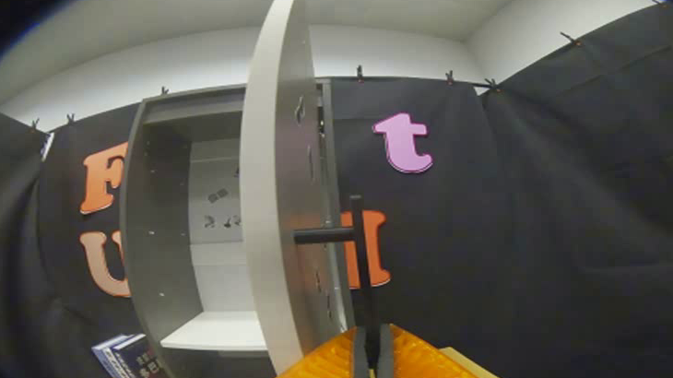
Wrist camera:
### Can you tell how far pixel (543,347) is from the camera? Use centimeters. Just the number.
77.8

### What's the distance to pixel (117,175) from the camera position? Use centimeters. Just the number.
94.3

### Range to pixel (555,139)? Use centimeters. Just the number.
88.7

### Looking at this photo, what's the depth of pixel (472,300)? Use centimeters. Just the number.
95.8

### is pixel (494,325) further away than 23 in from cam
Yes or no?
yes

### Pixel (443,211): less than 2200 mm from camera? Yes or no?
yes

